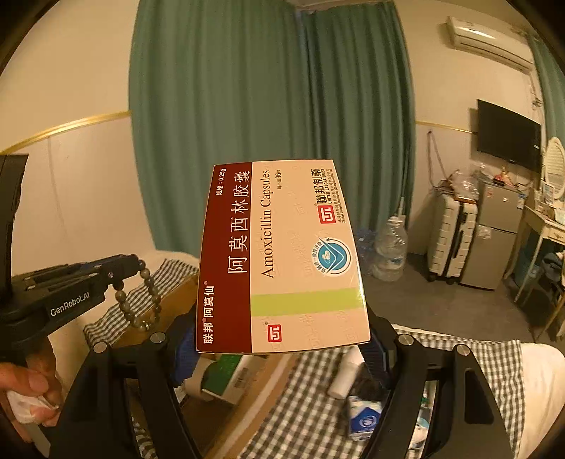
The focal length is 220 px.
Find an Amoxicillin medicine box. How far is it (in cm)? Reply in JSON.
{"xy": [282, 257], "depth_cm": 9.2}
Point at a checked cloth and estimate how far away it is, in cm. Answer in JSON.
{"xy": [303, 405], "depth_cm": 27.4}
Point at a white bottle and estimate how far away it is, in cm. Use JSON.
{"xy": [344, 376], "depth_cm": 29.3}
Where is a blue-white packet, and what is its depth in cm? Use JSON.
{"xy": [363, 416], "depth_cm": 21.9}
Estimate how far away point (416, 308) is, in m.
1.14
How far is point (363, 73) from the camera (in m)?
1.38
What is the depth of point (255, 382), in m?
0.21
